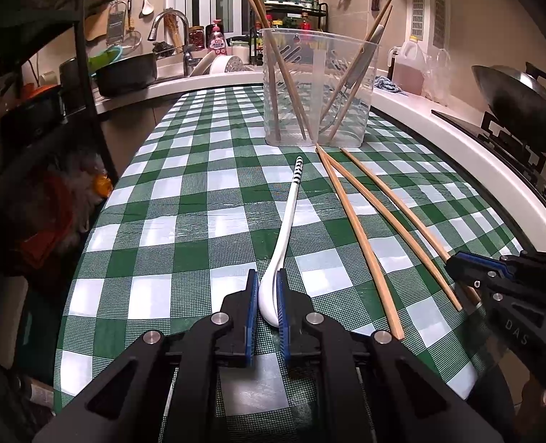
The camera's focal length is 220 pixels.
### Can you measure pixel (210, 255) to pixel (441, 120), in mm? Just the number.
488

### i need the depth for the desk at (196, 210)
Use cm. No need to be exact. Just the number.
18

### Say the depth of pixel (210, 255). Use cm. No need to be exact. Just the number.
15

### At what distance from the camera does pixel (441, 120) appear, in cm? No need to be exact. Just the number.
32

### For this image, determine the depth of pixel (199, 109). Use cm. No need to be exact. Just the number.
43

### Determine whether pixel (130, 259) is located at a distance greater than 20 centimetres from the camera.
no

